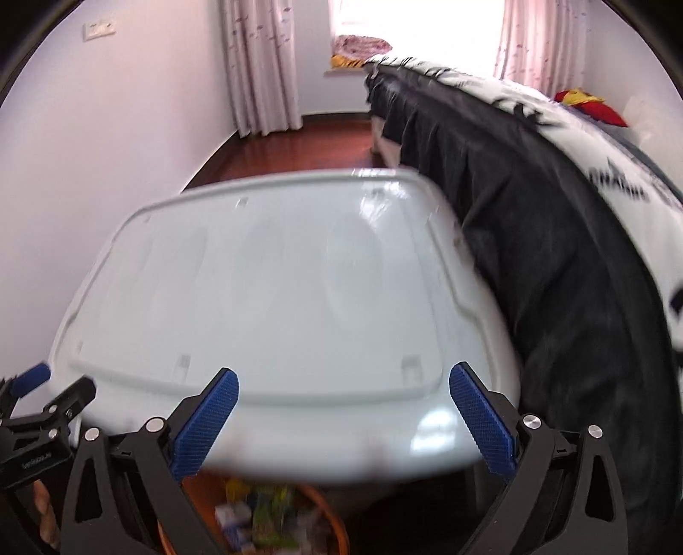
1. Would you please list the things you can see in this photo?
I can see a gripper with blue pads, a large white lid-like surface, a bed with black and white bedding, curtains, a window, a reddish-brown floor, a wall socket or switch plate and an orange container holding colourful items.
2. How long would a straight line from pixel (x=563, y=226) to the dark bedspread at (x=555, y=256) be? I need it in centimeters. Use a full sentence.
The dark bedspread at (x=555, y=256) lies at a distance from pixel (x=563, y=226) of about 2.8 cm.
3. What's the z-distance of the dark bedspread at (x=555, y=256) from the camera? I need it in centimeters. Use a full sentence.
The distance between the camera and the dark bedspread at (x=555, y=256) comes out to 17.4 cm.
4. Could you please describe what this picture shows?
A gripper with blue textured pads is held in front of a glossy white lid-like surface in a bedroom, with a black and white covered bed on the right and a bright window at the back.
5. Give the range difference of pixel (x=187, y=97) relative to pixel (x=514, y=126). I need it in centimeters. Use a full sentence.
The distance from the camera to pixel (x=187, y=97) exceeds that to pixel (x=514, y=126) by 67.8 cm.
